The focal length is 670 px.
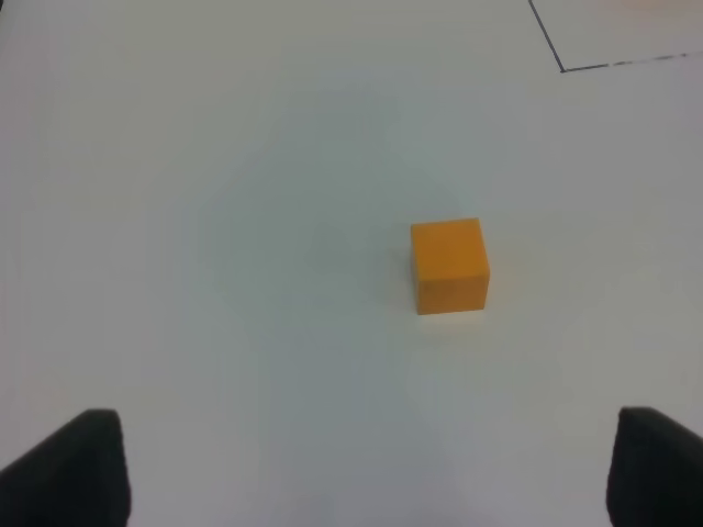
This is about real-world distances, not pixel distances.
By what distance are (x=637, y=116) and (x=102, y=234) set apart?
36.9cm

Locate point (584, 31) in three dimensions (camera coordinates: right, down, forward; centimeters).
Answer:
(18.1, -17.7, 52.1)

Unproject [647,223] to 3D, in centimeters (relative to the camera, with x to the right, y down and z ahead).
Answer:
(18.1, -2.2, 41.1)

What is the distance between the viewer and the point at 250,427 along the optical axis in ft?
1.16

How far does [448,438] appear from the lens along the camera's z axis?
1.128 ft

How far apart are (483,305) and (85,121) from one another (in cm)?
32.6

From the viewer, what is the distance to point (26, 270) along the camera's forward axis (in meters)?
0.42

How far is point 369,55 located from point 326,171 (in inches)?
4.91

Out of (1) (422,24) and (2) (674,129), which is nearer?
(2) (674,129)

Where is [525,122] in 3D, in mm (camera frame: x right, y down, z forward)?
(122, -96, 469)

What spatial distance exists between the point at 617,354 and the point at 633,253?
0.230 feet

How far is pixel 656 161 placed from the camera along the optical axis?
43.9 centimetres

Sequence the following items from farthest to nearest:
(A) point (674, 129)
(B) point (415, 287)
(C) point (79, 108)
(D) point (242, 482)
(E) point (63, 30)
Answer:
(E) point (63, 30)
(C) point (79, 108)
(A) point (674, 129)
(B) point (415, 287)
(D) point (242, 482)

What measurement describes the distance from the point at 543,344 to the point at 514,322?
0.02m

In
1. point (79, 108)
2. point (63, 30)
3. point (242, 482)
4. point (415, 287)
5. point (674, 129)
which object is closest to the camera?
point (242, 482)

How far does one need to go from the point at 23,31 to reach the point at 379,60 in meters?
0.31

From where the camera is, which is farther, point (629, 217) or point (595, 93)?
point (595, 93)

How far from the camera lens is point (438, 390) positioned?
1.180 ft

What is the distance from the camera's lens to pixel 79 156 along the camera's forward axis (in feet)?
1.58

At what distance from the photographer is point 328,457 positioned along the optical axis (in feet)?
1.12

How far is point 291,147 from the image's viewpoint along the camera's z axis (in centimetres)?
47.3

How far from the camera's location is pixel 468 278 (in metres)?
0.36
